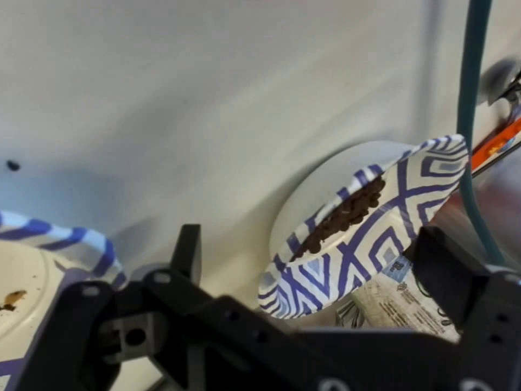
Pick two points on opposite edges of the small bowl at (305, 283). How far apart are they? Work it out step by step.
True size ≈ 12.2 cm
Edges: (261, 308), (429, 140)
Size in the image = √((429 − 261)² + (308 − 140)²) = 238 px
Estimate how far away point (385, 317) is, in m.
0.33
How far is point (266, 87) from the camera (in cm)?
16.1
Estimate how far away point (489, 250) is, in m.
0.29
